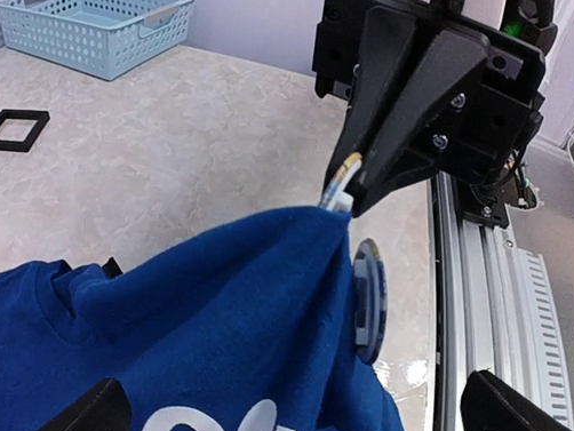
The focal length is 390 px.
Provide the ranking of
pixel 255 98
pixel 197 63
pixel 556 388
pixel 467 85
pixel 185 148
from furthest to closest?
pixel 197 63
pixel 255 98
pixel 185 148
pixel 556 388
pixel 467 85

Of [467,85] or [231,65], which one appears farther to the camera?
[231,65]

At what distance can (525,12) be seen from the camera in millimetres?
195

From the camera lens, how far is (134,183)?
0.367 m

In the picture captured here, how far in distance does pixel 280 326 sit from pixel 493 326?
29.3 cm

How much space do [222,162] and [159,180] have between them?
7.0 cm

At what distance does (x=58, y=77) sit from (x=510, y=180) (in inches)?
25.33

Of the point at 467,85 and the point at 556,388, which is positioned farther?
the point at 556,388

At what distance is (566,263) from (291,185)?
34.2 centimetres

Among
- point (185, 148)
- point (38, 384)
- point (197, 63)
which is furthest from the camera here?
point (197, 63)

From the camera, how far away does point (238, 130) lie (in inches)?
18.04

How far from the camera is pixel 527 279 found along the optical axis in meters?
0.367

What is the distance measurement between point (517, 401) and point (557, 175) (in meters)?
0.609

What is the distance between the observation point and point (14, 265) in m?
0.275

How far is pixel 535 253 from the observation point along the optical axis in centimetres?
39.9

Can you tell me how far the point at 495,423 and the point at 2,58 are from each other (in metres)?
0.720

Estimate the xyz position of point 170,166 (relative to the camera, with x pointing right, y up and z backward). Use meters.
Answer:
(-0.118, 0.049, -0.394)

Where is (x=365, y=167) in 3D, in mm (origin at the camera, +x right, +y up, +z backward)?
(22, 14, -113)

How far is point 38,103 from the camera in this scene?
1.407 feet

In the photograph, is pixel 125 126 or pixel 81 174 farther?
pixel 125 126

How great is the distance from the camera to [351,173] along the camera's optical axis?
0.357 ft

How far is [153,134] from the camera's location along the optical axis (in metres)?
0.425

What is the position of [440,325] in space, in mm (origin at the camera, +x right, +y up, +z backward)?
(133, -96, -323)
